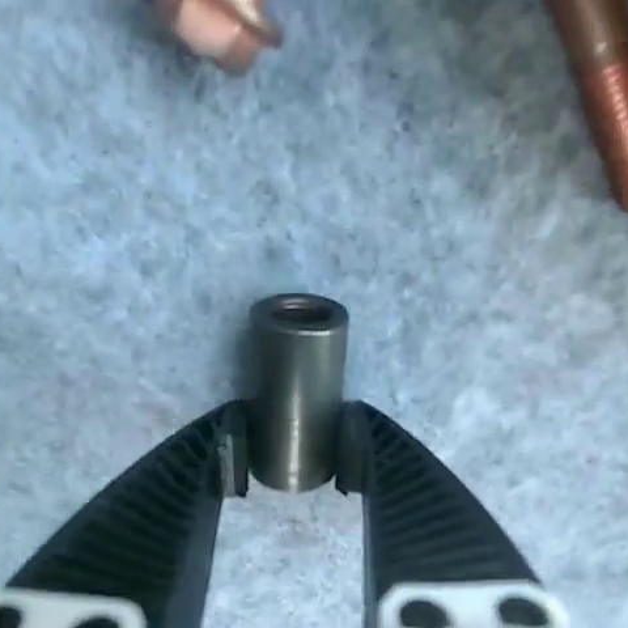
| the dark metal sleeve major axis length | 0.037 m. |
| the dark metal sleeve grasp width | 0.016 m. |
| the copper bolt range from camera | 0.091 m. |
